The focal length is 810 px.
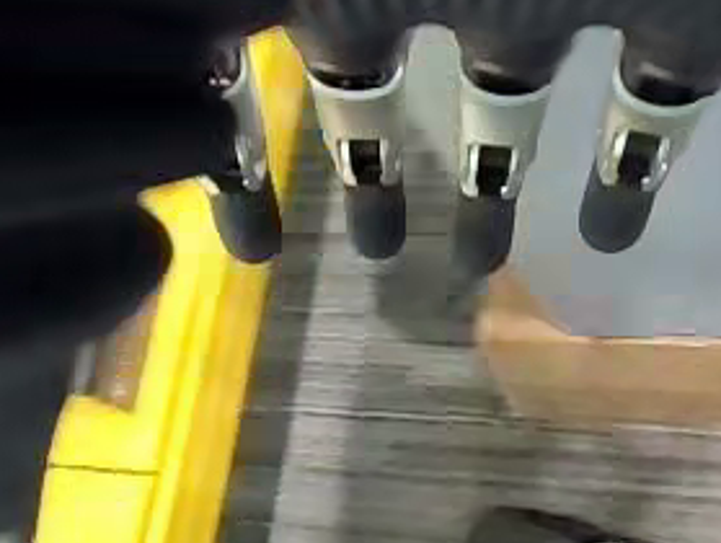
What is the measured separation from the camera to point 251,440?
644mm

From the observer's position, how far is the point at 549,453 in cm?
57.7

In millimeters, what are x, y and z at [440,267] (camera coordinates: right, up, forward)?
(64, 3, 649)

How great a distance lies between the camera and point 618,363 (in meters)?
0.462

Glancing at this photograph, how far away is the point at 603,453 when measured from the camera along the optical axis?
569 mm

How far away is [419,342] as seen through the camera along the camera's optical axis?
0.634 metres

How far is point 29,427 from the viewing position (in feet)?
0.202

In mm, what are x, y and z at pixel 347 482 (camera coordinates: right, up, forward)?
(-10, -162, 615)

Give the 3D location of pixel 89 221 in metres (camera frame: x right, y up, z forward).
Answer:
(-0.019, 0.003, 0.060)

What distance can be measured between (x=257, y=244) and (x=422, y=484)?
431mm

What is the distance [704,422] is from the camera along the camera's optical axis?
540mm

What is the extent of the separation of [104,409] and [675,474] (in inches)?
15.28

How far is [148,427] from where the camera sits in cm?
43.2

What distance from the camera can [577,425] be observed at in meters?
0.566

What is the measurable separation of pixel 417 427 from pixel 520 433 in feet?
0.259
